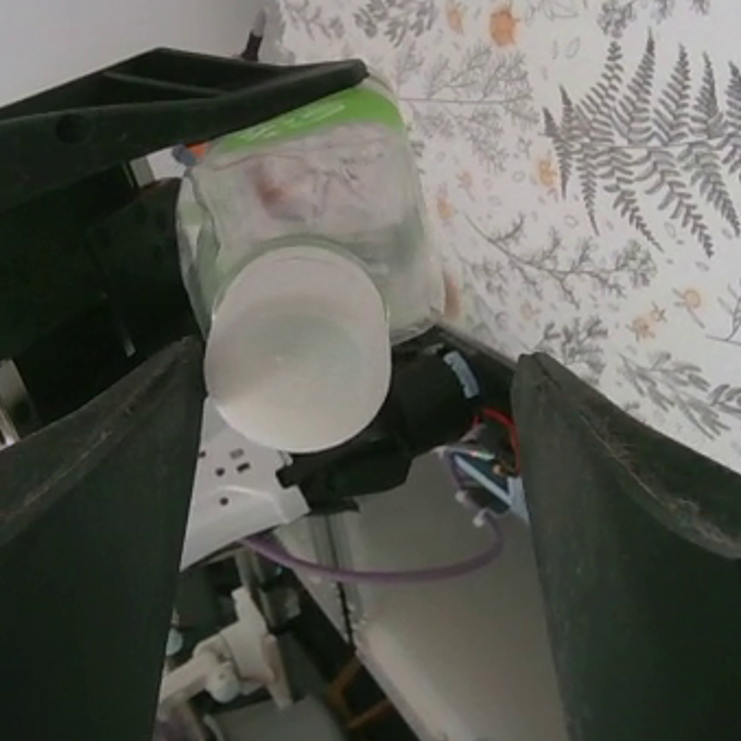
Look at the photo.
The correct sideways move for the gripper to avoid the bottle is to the right.
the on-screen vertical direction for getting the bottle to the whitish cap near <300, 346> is down
